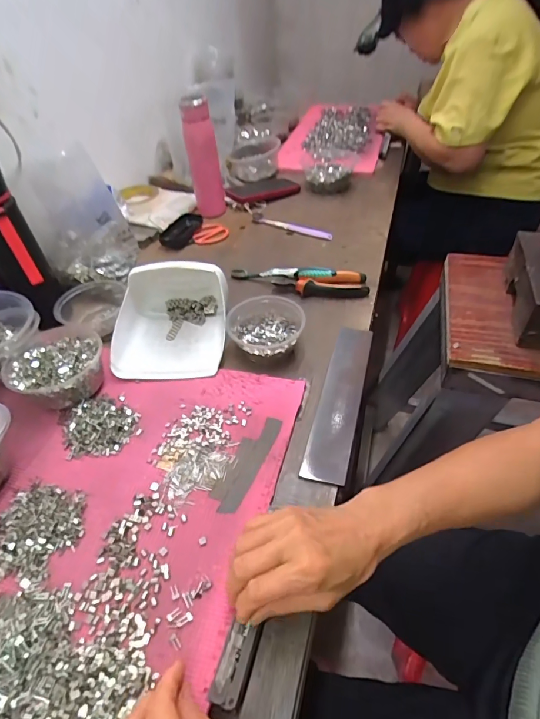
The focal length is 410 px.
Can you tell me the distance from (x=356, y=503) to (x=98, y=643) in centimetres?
24.1

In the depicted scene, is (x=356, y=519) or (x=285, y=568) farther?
(x=356, y=519)

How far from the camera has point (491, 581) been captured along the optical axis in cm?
45.5

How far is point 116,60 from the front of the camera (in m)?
1.064

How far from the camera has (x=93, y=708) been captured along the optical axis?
29.8cm

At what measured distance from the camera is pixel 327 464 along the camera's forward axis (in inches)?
17.36

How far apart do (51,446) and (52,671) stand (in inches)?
8.98

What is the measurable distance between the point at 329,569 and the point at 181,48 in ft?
4.217

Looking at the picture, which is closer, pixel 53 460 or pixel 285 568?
pixel 285 568

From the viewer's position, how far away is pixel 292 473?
1.452 feet

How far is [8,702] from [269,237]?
77.5 centimetres

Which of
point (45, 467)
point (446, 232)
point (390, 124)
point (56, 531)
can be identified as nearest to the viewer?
point (56, 531)

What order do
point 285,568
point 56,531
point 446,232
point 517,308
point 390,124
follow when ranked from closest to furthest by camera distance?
1. point 285,568
2. point 56,531
3. point 517,308
4. point 390,124
5. point 446,232

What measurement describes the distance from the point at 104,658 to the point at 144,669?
1.32 inches

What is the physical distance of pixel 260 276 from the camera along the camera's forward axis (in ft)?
2.302

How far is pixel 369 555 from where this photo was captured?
0.316 metres

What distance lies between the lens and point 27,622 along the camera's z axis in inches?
13.31

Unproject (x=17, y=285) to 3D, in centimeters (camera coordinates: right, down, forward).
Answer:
(-36.8, -10.8, 59.1)

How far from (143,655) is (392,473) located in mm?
549

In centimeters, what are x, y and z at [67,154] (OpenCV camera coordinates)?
(-29.0, -29.4, 58.1)

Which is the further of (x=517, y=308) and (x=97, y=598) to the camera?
(x=517, y=308)

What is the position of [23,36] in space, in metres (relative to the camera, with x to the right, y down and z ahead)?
(-0.574, -0.756, 0.946)

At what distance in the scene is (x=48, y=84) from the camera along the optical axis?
1.059 meters
